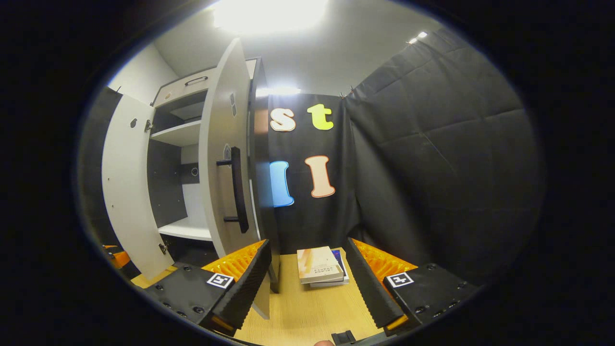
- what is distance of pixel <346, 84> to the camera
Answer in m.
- 1.30 metres
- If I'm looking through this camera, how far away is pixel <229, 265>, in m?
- 0.09 metres
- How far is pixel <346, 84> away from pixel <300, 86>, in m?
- 0.48 metres
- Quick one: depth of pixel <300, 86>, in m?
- 1.29 metres
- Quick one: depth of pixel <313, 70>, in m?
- 1.31 metres
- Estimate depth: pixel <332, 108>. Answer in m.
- 1.22 metres
